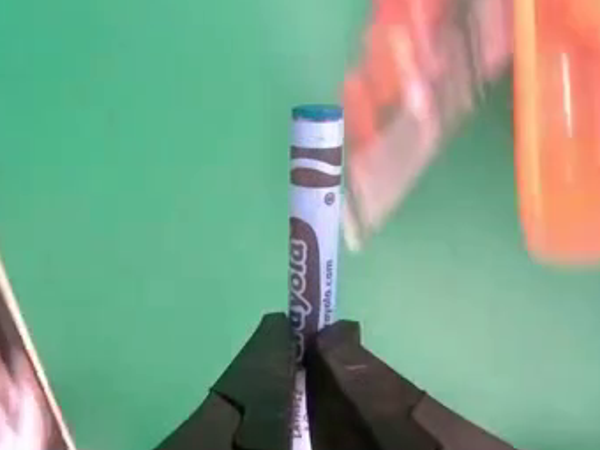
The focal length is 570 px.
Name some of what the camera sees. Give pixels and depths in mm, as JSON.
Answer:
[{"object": "blue crayon", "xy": [311, 205], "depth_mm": 97}]

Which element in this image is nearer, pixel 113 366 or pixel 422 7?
pixel 422 7

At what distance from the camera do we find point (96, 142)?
220 millimetres

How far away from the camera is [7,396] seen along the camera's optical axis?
23.6cm

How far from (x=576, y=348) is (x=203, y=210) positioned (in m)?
0.144

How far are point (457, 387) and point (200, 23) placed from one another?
16.3cm

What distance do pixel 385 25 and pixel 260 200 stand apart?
0.074 m

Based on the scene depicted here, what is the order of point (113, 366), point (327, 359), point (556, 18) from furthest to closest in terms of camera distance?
point (113, 366)
point (556, 18)
point (327, 359)

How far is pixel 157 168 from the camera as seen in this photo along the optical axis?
219mm

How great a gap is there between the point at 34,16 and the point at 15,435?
169mm

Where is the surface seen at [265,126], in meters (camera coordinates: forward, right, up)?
(0.209, -0.013, 0.035)

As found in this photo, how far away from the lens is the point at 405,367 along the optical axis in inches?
8.66

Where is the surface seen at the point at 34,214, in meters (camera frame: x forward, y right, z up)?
(0.231, -0.110, 0.004)

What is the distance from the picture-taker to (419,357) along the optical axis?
0.716ft

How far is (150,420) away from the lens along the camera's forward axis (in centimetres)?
24.2

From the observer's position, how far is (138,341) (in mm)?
235

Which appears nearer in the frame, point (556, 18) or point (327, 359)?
point (327, 359)

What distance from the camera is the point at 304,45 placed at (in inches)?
7.95
